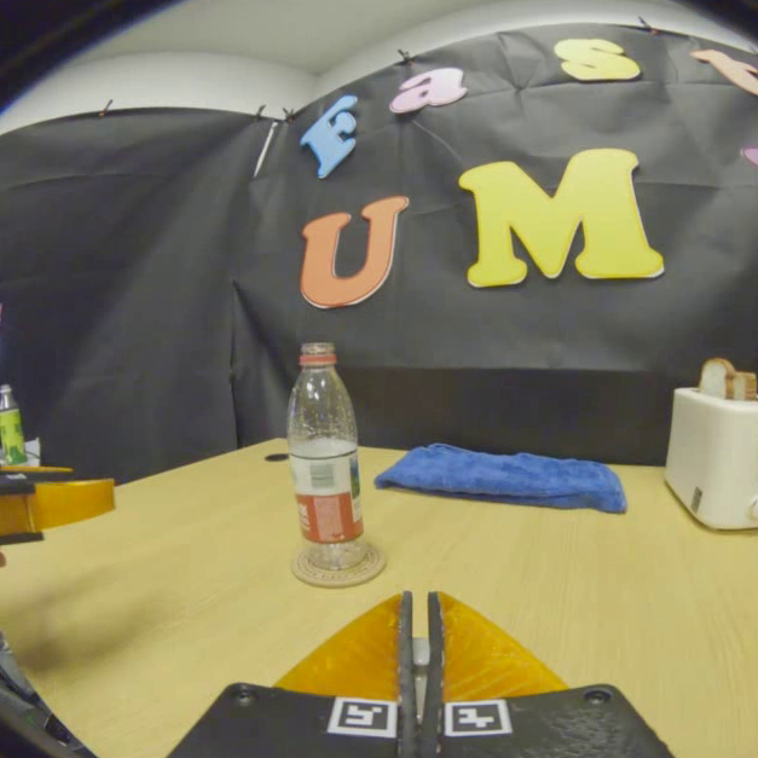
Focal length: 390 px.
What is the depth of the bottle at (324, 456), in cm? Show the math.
True span ≈ 5.5 cm
Opposite edges: (290, 459), (356, 454)
Span in pixels = √((356 - 290)² + (459 - 454)²) = 66 px
Depth = focal length · true span / span in pixels = 390 · 5.5 / 66 = 32.5 cm
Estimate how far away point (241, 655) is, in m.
0.198
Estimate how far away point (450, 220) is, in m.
0.689
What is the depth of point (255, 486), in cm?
57.3
